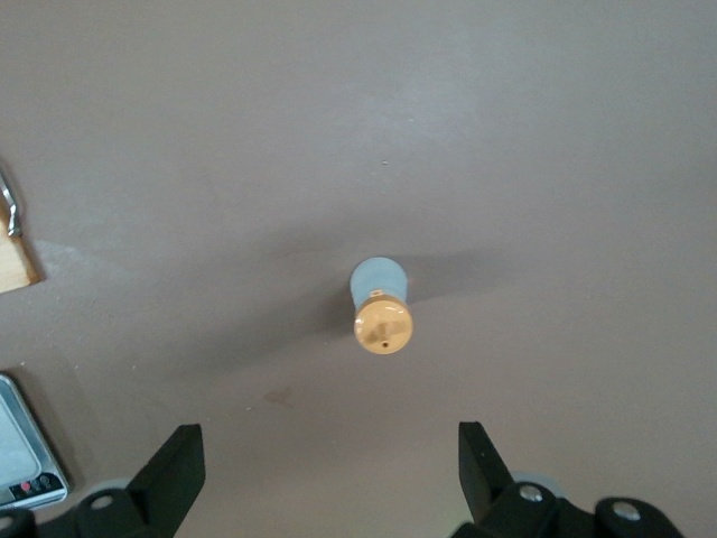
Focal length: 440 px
Would you say the point at (457, 244) sits under 200 millimetres away from the camera?
nope

What's the camera's distance to the point at (373, 214) in mm? Write numbers in words.
five hundred thirty-three millimetres

Report the depth value at the point at (67, 439). [mm] Write numbers in words.
six hundred nine millimetres

